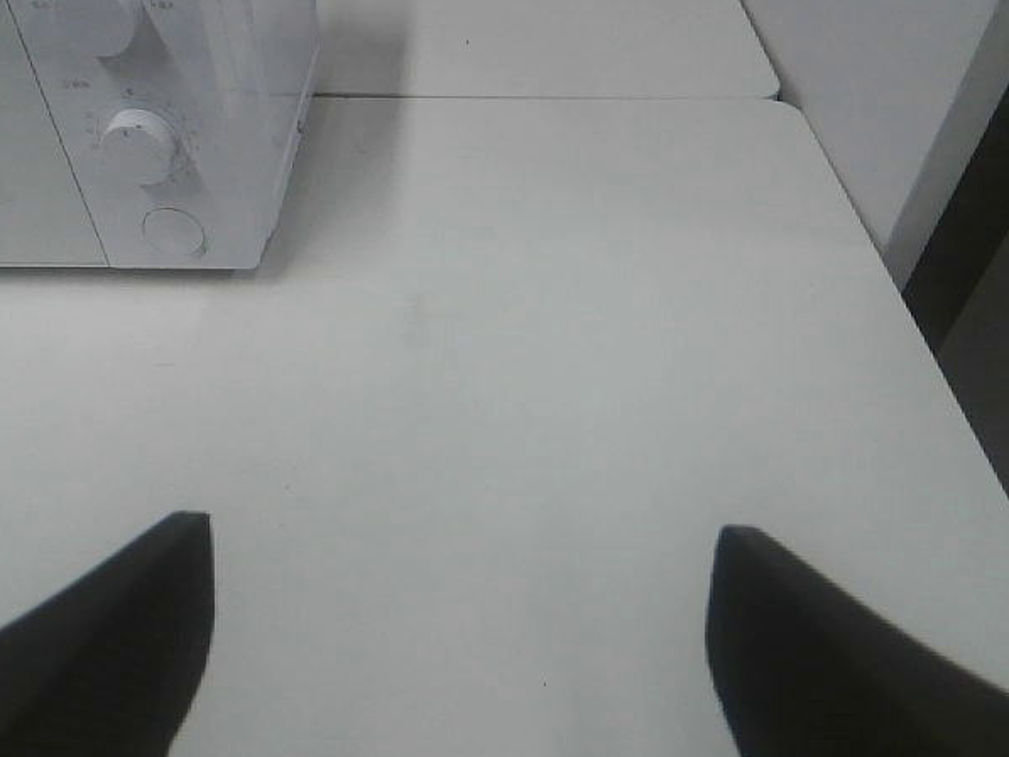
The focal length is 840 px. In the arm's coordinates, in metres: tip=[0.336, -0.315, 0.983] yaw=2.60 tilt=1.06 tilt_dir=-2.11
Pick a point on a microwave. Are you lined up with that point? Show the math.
Microwave: pixel (119, 120)
Where the gripper would land if it went straight down: below the image
Error right in the image ≈ -0.177 m
Error up in the image ≈ 0.325 m
Image right, in the arm's axes = (cos(yaw), sin(yaw)) = (cos(2.60), sin(2.60)) = (-0.857, 0.516)
Image up, in the arm's axes = (-sin(yaw), cos(yaw)) = (-0.516, -0.857)
Move = error right × image right + error up × image up = -0.177 × (-0.857, 0.516) + 0.325 × (-0.516, -0.857) = (-0.016, -0.370) m
New position = tip + move = (0.336, -0.315) + (-0.016, -0.370) = (0.320, -0.685) m
Distance to move = √((-0.016)² + (-0.370)²) = 0.370 m
Lined up (within 0.02 m)? 0.370 ≥ 0.02, so no
